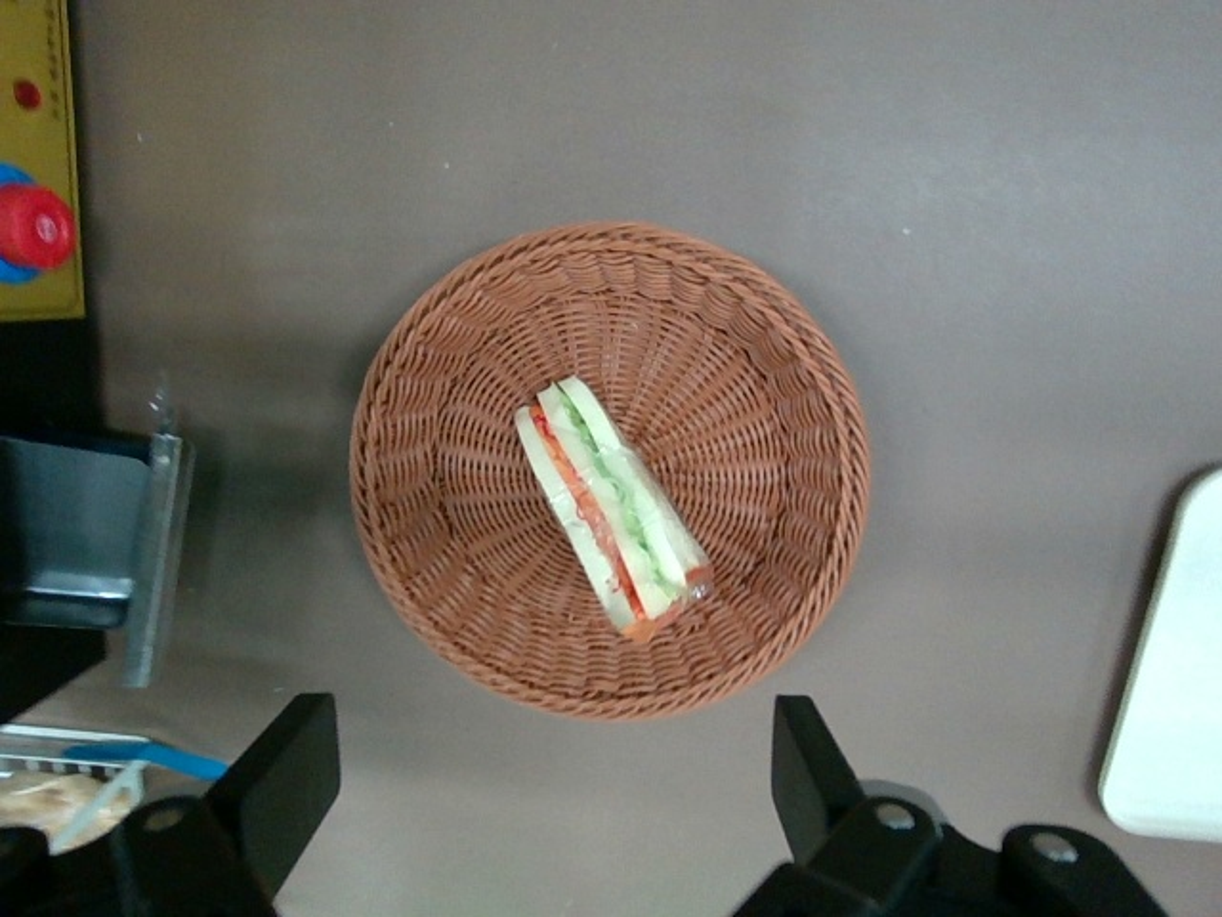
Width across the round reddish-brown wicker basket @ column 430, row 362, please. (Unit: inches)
Roughly 11.4 in.
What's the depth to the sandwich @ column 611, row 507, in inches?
Roughly 15.1 in.
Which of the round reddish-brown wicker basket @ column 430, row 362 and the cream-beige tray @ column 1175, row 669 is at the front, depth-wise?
The round reddish-brown wicker basket.
